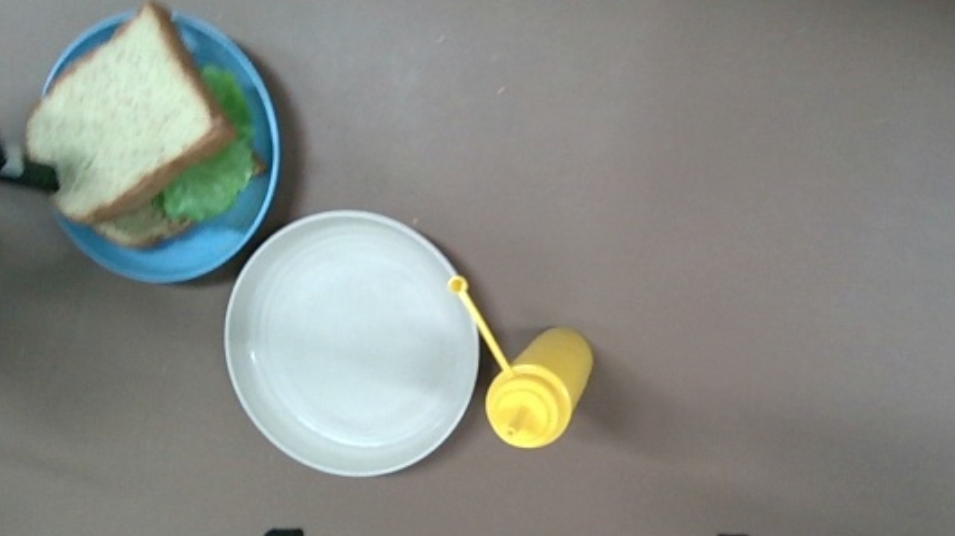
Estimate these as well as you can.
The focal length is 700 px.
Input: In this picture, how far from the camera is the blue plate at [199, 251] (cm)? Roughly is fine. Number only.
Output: 53
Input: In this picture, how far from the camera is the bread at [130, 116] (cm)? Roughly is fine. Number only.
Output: 47
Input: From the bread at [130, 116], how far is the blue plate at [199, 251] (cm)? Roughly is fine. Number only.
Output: 11
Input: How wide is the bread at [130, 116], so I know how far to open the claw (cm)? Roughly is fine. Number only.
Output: 12
